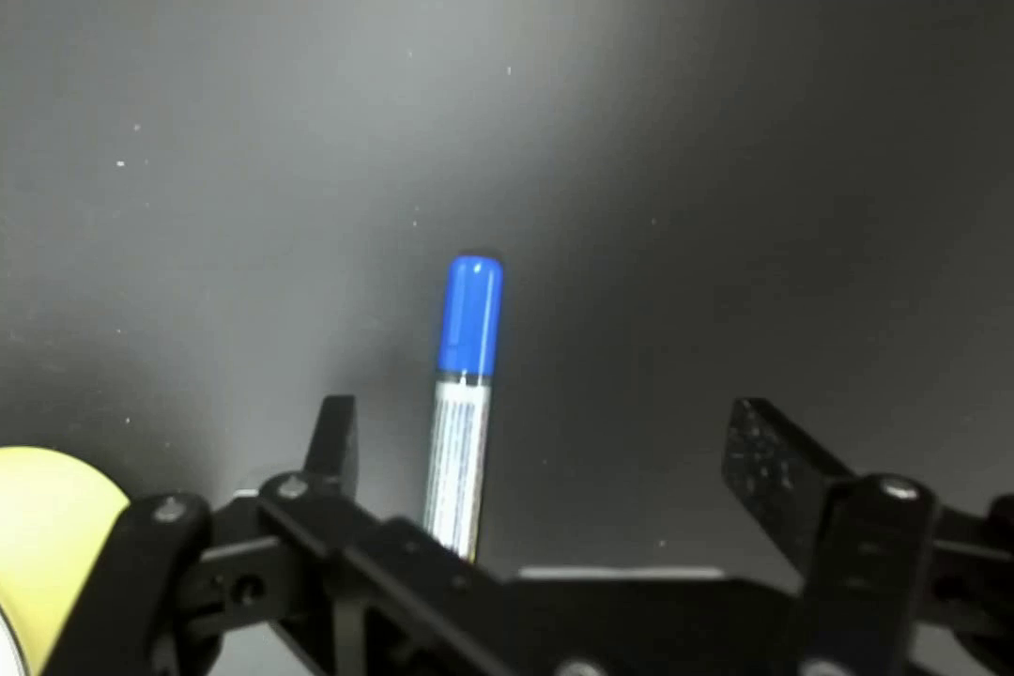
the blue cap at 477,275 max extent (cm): 3.7
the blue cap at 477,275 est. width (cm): 1.7
